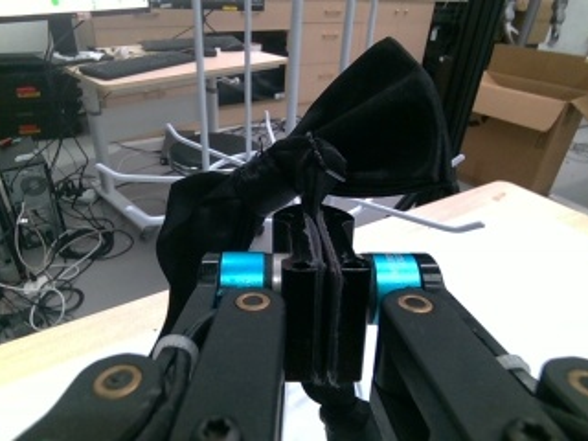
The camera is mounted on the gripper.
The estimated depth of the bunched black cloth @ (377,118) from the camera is 10.6 cm.
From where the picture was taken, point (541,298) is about 47.8 cm away.
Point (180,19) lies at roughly 220.3 cm from the camera.
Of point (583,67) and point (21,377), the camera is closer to point (21,377).
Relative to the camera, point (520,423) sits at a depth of 4.8 cm.
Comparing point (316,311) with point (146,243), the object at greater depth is point (146,243).
